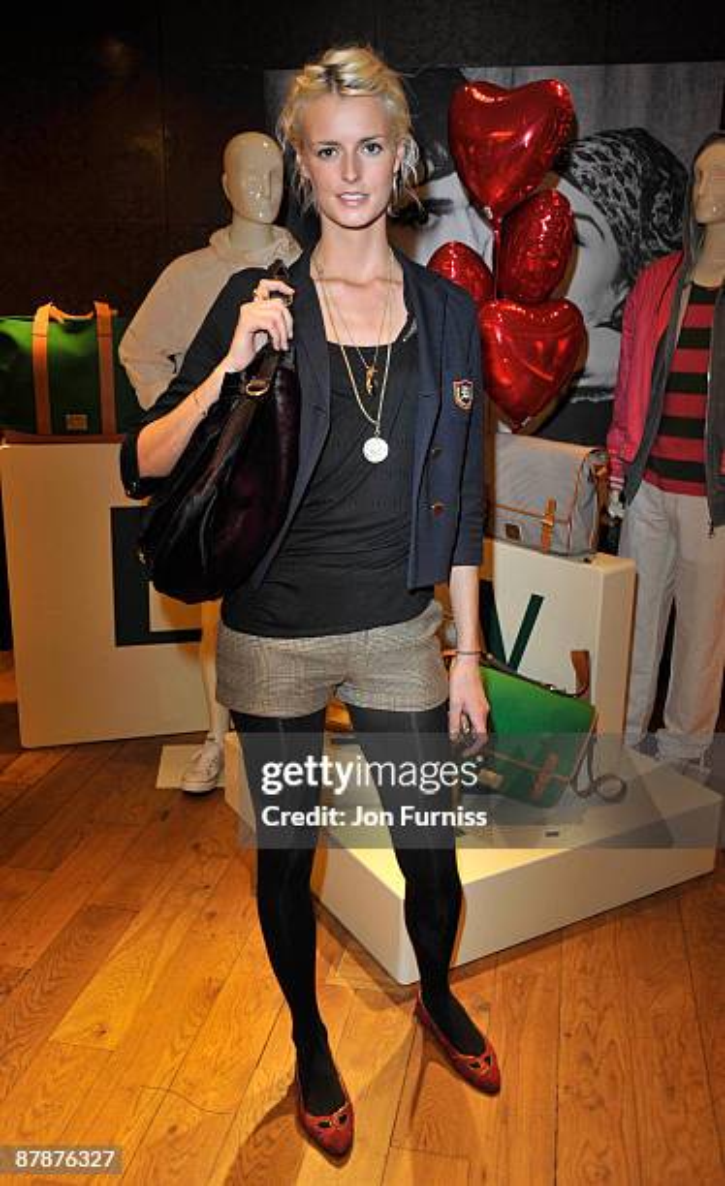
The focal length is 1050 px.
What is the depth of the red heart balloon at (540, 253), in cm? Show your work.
Endpoints: (536, 191), (536, 304)
Physical span ≈ 34.4 cm
Span in pixels = 304 - 191 = 113 px
Depth = focal length · physical span / span in pixels = 1050 · 34.4 / 113 = 319.6 cm
